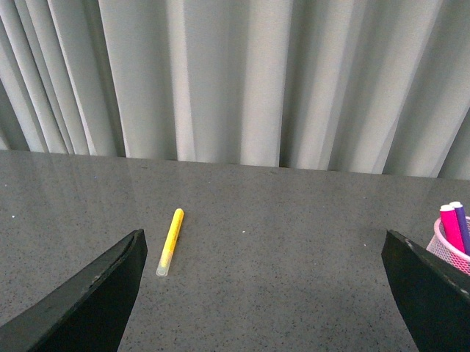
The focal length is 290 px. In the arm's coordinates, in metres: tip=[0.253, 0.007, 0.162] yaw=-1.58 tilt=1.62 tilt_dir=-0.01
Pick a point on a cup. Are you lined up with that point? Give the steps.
Cup: at (449, 252)
Spot straight below the gripper: below the picture
Error right in the picture ≈ 0.248 m
Error up in the picture ≈ 0.184 m
Picture right, in the arm's axes = (cos(yaw), sin(yaw)) = (cos(-1.58), sin(-1.58)) = (-0.009, -1.000)
Picture up, in the arm's axes = (-sin(yaw), cos(yaw)) = (1.000, -0.009)
Move = error right × picture right + error up × picture up = 0.248 × (-0.009, -1.000) + 0.184 × (1.000, -0.009) = (0.182, -0.250) m
Goal = tip + move = (0.253, 0.007) + (0.182, -0.250) = (0.435, -0.243) m
Distance to move = √(0.182² + (-0.250)²) = 0.309 m
Lined up (within 0.02 m)? 0.309 ≥ 0.02, so no
